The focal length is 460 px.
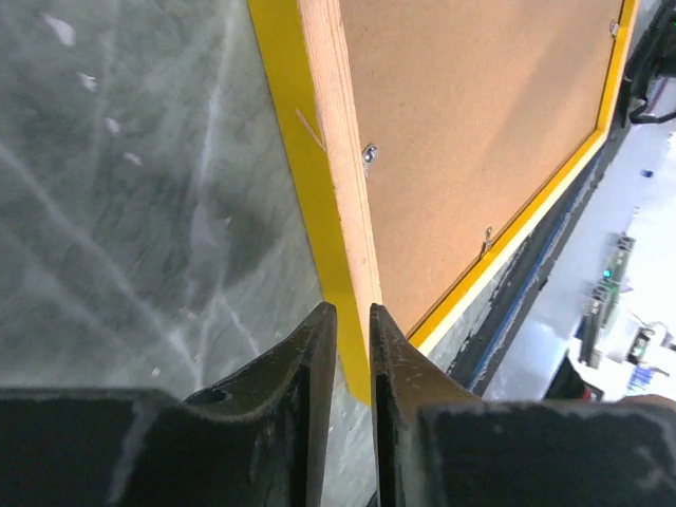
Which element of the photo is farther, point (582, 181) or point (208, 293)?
point (582, 181)

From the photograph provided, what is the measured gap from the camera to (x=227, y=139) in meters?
0.135

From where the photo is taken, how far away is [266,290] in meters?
0.169

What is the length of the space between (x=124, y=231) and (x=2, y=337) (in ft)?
0.116

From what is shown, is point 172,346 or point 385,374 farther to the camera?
point 172,346

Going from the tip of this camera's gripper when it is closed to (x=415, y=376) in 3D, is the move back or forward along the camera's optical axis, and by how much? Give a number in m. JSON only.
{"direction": "back", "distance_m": 0.065}

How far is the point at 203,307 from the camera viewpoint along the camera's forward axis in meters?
0.150

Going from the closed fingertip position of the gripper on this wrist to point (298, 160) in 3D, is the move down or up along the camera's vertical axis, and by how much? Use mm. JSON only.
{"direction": "up", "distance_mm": 49}

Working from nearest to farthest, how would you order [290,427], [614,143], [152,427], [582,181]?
1. [152,427]
2. [290,427]
3. [582,181]
4. [614,143]

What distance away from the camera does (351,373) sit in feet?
0.727

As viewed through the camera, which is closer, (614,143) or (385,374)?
(385,374)

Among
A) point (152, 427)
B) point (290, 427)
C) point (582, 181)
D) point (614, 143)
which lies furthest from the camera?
point (614, 143)

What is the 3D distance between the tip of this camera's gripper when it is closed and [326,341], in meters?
0.031

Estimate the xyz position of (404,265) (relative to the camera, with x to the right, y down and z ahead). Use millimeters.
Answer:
(32, 6, 219)

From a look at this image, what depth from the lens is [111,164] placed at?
114 mm

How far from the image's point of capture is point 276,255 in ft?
0.546

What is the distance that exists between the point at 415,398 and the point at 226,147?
0.094 metres

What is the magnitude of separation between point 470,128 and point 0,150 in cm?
18.7

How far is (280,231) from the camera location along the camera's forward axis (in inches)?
6.45

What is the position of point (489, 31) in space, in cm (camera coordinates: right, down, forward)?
(6.8, -10.0, 20.1)

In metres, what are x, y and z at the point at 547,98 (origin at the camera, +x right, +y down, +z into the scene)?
(0.135, -0.099, 0.283)

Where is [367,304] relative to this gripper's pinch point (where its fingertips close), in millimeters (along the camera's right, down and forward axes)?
(7, 3, 37)

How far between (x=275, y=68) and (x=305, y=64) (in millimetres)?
12

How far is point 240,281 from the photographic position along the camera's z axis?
158mm

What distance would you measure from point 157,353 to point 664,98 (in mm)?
694

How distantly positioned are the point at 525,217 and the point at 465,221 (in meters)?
0.088

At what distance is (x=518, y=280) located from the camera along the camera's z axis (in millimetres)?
408
